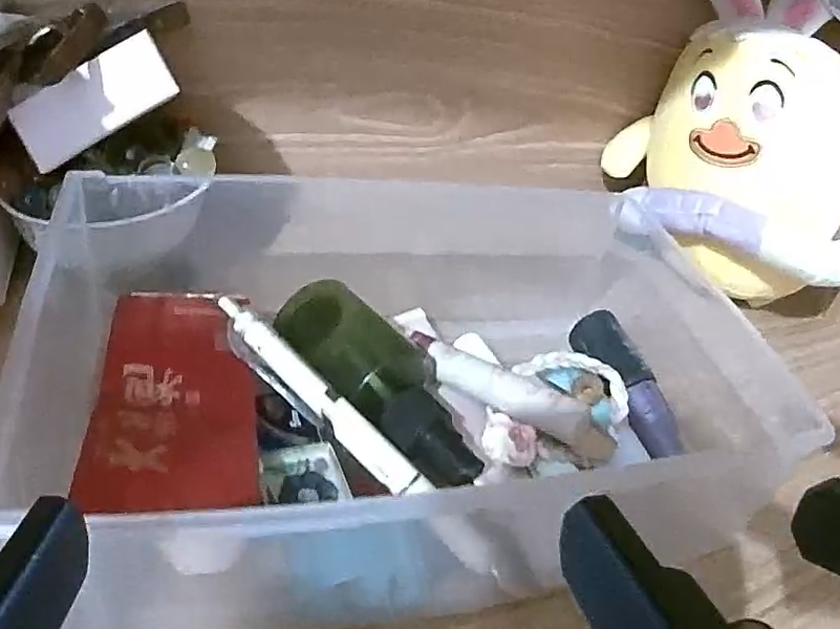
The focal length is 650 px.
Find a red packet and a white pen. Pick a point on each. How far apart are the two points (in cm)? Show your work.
Red packet: at (170, 434), depth: about 19.6 cm
White pen: at (322, 400), depth: about 21.5 cm
Gap in the image plane: about 4.8 cm
Depth gap = 21.5 - 19.6 = 1.9 cm
Distance = sqrt(gap in the image plane^2 + depth gap^2) = sqrt(4.8^2 + 1.9^2) = 5.2 cm
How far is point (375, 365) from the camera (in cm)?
22.1
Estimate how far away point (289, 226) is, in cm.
26.8
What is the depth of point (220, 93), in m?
0.34
